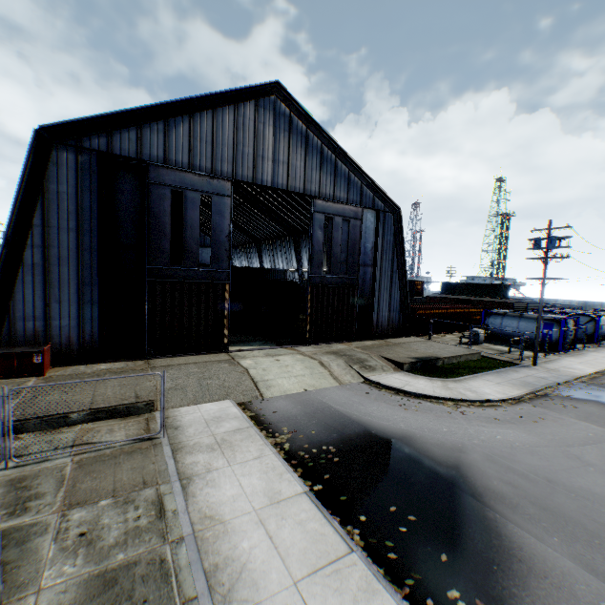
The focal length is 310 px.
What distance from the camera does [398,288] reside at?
2654 cm

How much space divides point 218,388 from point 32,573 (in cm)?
850

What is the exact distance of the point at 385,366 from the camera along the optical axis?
18.7 meters

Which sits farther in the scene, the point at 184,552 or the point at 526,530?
the point at 526,530

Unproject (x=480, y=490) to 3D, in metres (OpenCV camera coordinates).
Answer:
(4.83, 5.09, 8.25)

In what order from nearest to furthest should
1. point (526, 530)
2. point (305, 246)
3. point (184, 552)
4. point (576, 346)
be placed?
1. point (184, 552)
2. point (526, 530)
3. point (576, 346)
4. point (305, 246)

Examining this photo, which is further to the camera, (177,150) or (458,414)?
(177,150)

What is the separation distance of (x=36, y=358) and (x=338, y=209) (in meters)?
19.2

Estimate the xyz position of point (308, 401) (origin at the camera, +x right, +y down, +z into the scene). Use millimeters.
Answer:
(284, 4457, 13767)

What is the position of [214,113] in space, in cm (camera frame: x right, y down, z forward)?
(-508, -1091, 1765)

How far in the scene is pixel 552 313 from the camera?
34.3 metres

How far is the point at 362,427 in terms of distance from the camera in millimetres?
11470

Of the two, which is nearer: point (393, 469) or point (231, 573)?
point (231, 573)

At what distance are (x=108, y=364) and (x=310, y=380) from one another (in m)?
10.4

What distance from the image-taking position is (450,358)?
818 inches

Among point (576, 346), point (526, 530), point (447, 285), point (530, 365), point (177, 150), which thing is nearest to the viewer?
point (526, 530)

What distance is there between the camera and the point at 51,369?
47.2ft

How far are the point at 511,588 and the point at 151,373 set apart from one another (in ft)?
32.3

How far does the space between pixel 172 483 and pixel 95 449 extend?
10.1 feet

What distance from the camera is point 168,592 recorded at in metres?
5.07

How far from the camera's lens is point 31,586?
5.07 m

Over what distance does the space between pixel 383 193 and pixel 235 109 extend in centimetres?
1247

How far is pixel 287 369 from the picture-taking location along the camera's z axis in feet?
54.0
